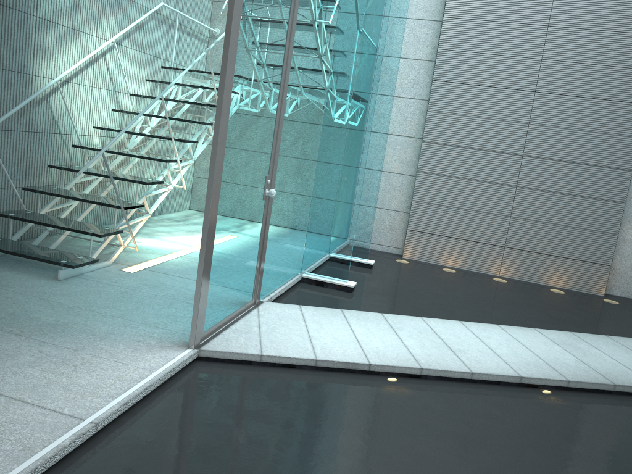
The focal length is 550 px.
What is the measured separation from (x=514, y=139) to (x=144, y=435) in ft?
15.1

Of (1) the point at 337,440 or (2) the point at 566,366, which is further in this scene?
(2) the point at 566,366

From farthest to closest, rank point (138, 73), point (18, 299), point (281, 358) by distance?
point (138, 73) → point (18, 299) → point (281, 358)

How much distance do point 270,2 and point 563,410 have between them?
247cm

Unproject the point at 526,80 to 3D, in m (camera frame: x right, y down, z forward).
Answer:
(2.04, -1.34, 5.32)

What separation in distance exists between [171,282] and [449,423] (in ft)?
6.60

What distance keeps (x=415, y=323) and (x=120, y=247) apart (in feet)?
6.87

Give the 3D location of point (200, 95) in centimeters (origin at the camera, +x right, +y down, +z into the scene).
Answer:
(-134, -142, 637)

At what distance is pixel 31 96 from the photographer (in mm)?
3799

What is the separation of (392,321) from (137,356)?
5.30 ft

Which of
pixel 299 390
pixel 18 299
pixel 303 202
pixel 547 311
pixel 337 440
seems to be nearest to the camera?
pixel 337 440

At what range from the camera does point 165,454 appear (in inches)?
72.5

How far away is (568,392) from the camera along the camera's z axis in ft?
9.42

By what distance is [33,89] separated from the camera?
12.9ft

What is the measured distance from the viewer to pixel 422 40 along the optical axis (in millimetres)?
5710

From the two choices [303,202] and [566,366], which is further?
[303,202]

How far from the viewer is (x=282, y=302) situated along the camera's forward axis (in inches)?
146

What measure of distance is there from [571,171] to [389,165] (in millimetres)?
1792

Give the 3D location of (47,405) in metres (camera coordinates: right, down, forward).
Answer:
(-0.94, 0.66, 1.93)

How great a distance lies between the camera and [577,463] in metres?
2.17

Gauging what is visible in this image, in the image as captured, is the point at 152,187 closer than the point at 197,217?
Yes

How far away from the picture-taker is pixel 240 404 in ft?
7.38

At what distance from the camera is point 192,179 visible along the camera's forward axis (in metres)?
6.54
